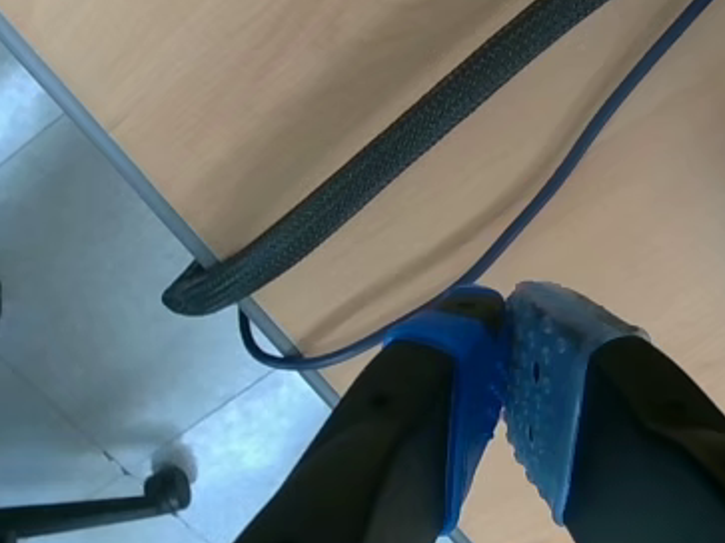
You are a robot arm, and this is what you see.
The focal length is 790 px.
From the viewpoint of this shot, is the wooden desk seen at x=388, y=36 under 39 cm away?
Yes
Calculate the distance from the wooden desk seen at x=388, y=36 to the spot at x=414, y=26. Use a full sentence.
The vector from the wooden desk seen at x=388, y=36 to the spot at x=414, y=26 has a length of 1.0 cm.
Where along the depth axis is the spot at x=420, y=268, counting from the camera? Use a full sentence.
The spot at x=420, y=268 is at a depth of 31.8 cm.
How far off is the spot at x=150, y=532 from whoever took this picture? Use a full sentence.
Looking through the camera, the spot at x=150, y=532 is about 126.6 cm away.
